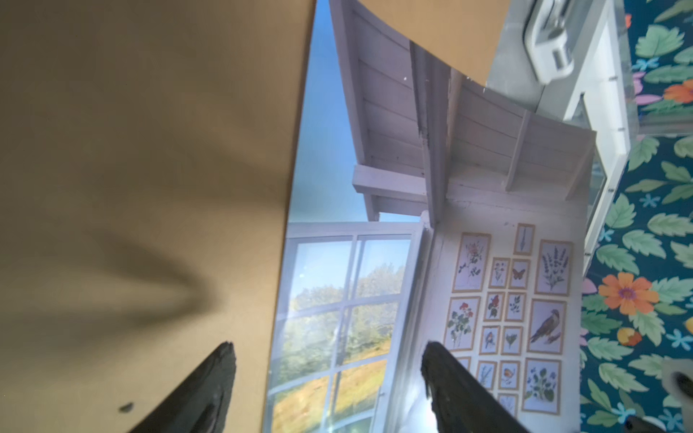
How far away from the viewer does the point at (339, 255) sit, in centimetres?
around 14.4cm
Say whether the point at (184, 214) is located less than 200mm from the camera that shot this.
yes
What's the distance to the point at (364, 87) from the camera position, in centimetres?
around 12.7cm
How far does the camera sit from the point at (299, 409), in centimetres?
around 15.2cm
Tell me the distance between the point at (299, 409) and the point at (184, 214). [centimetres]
around 13.2cm
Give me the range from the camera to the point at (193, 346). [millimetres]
around 109mm
